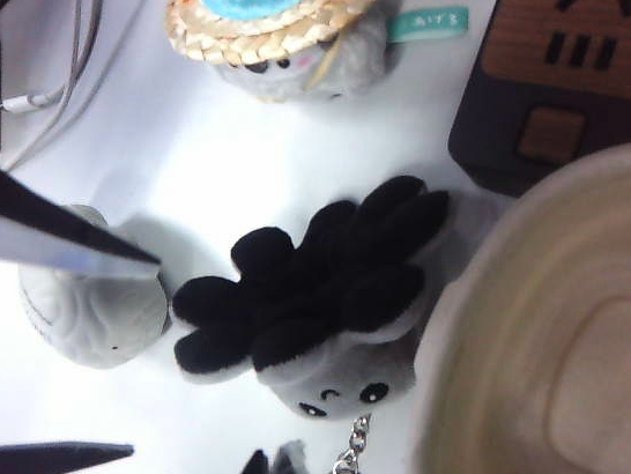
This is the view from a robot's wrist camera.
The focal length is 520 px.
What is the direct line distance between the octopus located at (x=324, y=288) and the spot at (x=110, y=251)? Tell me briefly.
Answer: About 5.9 cm apart.
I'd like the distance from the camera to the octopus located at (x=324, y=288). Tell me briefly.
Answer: 15.2 cm, roughly.
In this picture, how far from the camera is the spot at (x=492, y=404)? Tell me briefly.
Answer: That's 14.5 cm.
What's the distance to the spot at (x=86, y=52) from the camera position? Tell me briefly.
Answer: 27.6 cm or so.
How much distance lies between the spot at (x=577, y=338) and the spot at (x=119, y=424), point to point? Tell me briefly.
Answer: Roughly 20.3 cm in a straight line.
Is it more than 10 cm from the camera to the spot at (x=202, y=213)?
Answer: Yep.
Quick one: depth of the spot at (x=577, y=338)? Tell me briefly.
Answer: 15.0 cm or so.
